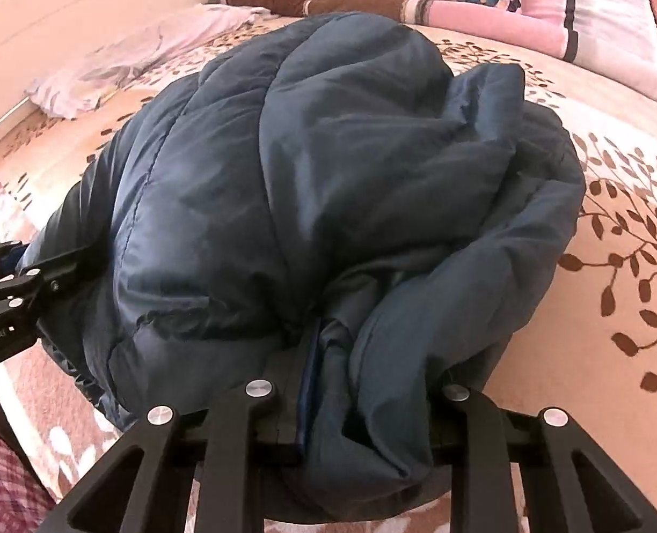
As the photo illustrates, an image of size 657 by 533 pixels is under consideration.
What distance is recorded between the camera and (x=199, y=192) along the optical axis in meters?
0.11

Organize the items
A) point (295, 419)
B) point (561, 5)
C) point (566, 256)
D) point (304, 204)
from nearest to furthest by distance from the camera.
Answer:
point (295, 419), point (304, 204), point (566, 256), point (561, 5)

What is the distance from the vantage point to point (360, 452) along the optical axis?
71 mm

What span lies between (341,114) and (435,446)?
10.9cm

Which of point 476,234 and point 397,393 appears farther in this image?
point 476,234

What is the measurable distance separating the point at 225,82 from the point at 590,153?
40.4 centimetres

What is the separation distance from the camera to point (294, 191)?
10.2 cm

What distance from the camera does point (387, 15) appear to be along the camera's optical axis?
0.69m

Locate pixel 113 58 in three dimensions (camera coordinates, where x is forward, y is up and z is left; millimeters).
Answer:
(561, 490, 541)

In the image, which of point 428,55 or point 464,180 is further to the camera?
point 428,55

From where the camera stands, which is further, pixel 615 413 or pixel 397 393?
pixel 615 413

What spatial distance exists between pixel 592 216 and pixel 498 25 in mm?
673

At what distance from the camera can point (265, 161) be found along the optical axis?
0.11 meters

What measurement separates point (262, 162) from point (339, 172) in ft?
0.09

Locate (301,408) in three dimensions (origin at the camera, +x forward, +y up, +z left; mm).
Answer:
(77, -35, 7)

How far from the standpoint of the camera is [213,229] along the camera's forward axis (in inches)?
4.00

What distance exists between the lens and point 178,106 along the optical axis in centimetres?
13.6

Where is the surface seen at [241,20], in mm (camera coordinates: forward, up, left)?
(755, 716, 274)

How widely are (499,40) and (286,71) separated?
31.20 inches

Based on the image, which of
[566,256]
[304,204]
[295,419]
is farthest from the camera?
[566,256]

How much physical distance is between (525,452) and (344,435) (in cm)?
4.6

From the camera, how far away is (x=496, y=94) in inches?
4.59

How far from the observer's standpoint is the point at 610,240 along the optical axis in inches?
8.48
